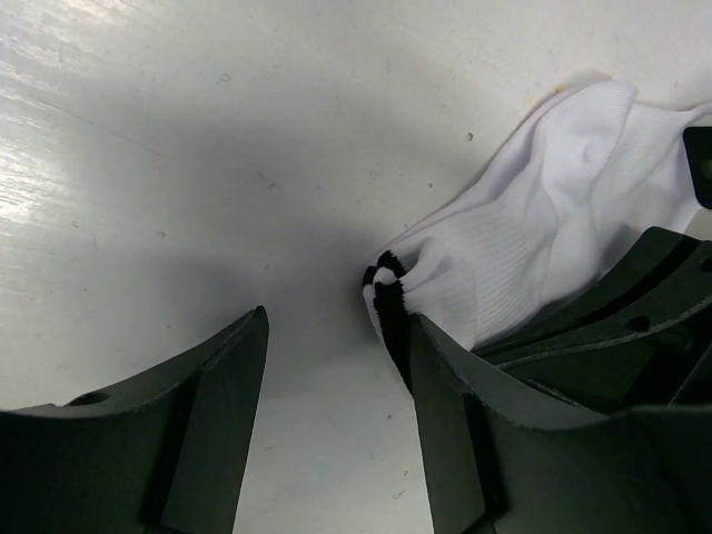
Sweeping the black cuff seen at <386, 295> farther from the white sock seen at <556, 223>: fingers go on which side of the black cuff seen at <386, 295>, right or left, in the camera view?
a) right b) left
a) right
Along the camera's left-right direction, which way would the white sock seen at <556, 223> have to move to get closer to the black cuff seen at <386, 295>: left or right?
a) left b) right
a) left
